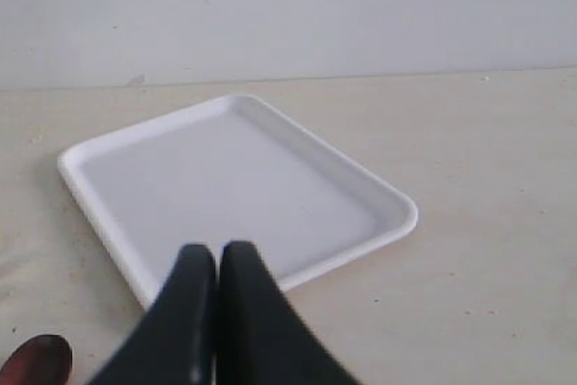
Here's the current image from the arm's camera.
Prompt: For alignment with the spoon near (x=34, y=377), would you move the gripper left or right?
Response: left

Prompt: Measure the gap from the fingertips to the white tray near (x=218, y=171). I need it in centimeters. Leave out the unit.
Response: 43.2

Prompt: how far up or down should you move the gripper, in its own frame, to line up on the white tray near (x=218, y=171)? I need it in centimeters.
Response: down 16.9

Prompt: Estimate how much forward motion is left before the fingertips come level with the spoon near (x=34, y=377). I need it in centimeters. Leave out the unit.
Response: 20.1

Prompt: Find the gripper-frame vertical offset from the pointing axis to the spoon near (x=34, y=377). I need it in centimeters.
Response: down 19.7

